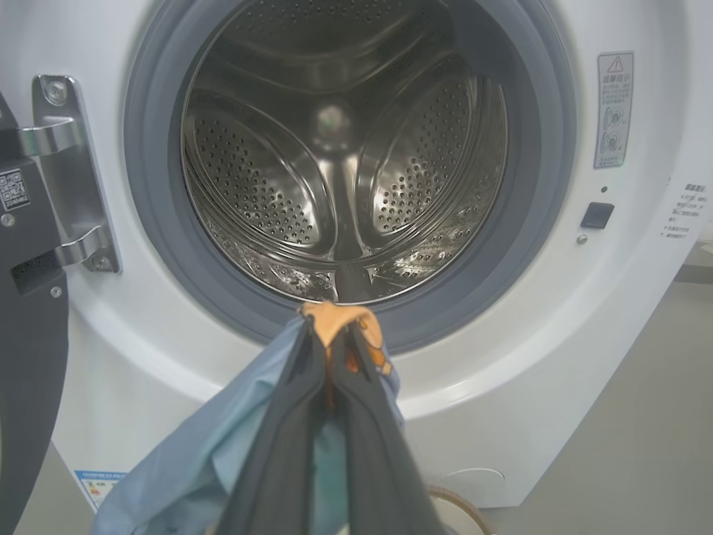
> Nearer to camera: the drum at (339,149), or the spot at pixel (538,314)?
The spot at pixel (538,314).
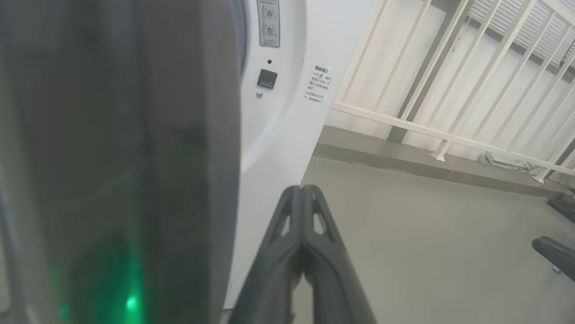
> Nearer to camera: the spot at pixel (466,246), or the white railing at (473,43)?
The spot at pixel (466,246).
